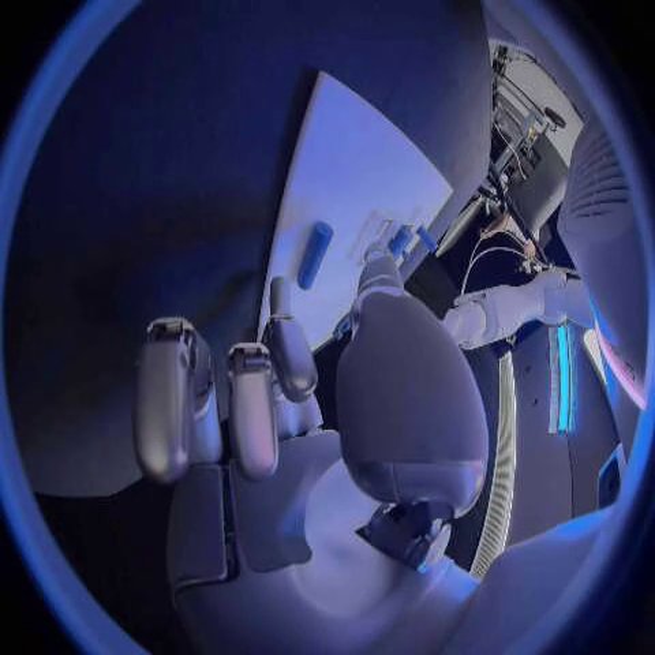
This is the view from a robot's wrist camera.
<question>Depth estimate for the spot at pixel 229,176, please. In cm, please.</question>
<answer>It's 6.8 centimetres away.</answer>
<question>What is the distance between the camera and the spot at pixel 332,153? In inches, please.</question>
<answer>Maybe 3.5 inches.</answer>
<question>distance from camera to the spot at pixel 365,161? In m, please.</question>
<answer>Roughly 0.107 metres.</answer>
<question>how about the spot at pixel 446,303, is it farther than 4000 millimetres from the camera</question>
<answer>No</answer>
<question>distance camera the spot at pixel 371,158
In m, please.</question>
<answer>0.109 metres from the camera.</answer>
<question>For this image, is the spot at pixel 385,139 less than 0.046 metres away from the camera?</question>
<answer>No</answer>
